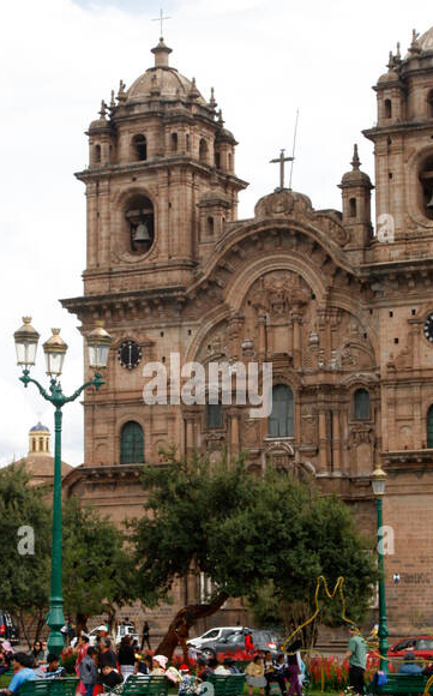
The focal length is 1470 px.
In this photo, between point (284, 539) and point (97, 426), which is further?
point (97, 426)

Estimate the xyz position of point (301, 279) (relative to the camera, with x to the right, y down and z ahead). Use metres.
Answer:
(3.00, -2.42, 52.12)

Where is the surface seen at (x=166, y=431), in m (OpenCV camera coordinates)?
(-1.84, 3.05, 53.50)

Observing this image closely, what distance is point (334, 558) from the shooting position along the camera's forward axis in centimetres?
3921

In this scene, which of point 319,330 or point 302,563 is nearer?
point 302,563

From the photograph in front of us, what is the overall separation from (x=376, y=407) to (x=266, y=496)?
470 inches

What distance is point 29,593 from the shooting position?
3678cm

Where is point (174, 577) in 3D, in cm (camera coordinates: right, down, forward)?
(-128, 698, 4433)

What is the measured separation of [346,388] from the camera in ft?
167

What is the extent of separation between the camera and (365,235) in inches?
2018

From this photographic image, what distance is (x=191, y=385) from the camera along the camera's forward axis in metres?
53.5

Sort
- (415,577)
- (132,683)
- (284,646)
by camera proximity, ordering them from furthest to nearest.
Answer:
(415,577), (284,646), (132,683)

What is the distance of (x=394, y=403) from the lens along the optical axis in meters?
48.6

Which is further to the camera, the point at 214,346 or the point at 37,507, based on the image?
the point at 214,346

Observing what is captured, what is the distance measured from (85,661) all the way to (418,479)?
73.3 feet

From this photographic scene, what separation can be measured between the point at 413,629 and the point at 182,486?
33.9ft

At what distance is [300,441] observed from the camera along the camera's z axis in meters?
51.3

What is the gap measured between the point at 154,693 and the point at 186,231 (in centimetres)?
3445

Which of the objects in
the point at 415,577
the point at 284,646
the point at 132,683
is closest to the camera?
the point at 132,683

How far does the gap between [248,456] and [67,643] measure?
16992 millimetres

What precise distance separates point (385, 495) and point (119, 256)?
14564 mm

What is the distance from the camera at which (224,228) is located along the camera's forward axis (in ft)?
178

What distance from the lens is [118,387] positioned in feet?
180
